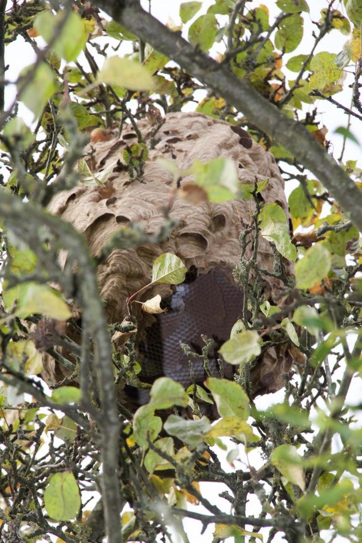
How far is the yellow leaf @ (125, 74) from me, looking through this camera, in m?
Around 0.901 m.
Could you tell me how far apart the yellow leaf @ (125, 74) and the green leaf @ (36, 301) really are, in m?
Roughly 0.240 m.
Camera distance of the spot at pixel (253, 102), in m?
Depth: 0.992 m.
depth of the spot at pixel (189, 55)
Report lengths in m.
Close to 0.985 m.
Could you estimate how far the green leaf @ (36, 301) is from the camera, in m?
Around 0.879 m.
